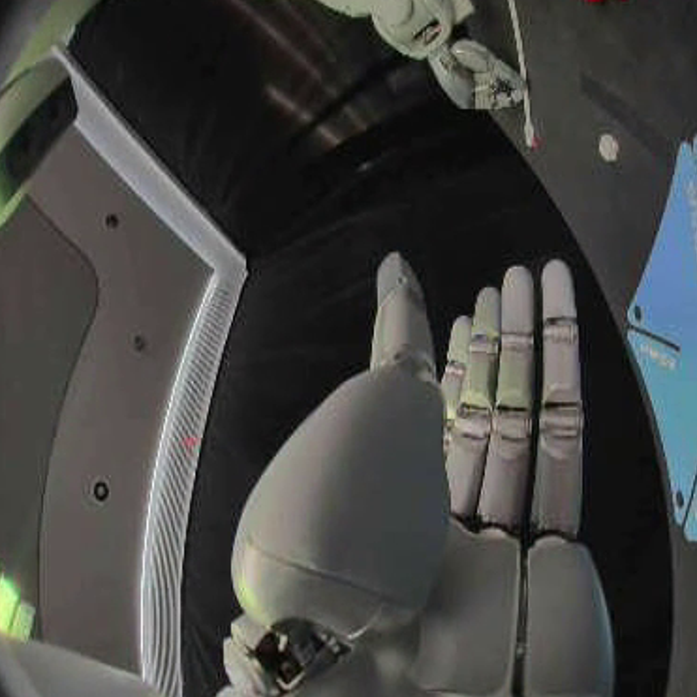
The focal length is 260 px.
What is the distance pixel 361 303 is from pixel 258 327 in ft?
1.928

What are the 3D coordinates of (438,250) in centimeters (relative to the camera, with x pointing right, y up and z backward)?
(28.4, 25.6, -76.8)

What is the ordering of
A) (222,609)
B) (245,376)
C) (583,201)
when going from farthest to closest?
(245,376), (222,609), (583,201)

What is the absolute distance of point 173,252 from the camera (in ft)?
4.091

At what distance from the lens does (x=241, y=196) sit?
141.8 centimetres

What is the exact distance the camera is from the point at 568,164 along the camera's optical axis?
23.3 cm

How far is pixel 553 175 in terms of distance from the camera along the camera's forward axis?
0.952 ft

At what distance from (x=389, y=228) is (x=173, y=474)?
4.456 feet

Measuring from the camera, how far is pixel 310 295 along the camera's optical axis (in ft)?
3.446

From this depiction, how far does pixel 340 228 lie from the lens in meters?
1.119

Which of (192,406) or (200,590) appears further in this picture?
(192,406)

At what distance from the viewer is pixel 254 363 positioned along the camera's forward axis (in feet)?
3.640

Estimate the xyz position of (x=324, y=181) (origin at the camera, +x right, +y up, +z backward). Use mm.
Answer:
(-158, 762, -1357)

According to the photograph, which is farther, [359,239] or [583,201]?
[359,239]

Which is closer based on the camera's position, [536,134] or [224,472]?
[536,134]

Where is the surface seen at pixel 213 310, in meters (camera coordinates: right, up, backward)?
(-0.773, 0.173, -1.362)

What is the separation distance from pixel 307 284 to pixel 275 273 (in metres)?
0.315

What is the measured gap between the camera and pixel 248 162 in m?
1.275

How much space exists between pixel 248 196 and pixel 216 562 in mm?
1527

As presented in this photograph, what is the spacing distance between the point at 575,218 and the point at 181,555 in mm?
1708

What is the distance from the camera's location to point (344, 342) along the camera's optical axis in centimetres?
84.6

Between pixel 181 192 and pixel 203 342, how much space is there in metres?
0.761

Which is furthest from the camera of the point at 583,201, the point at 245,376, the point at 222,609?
the point at 245,376
